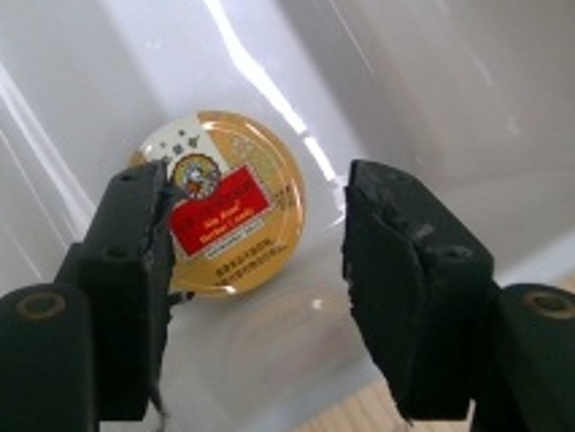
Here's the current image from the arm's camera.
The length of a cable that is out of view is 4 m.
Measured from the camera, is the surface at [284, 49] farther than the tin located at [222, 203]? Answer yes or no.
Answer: Yes
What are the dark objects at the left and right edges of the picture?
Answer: The gripper's jaws
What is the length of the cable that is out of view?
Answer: 4 m
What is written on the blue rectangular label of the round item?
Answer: The rectangular label on the round item is red, not blue.
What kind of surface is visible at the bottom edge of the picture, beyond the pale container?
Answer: A light surface that resembles wood is visible there.
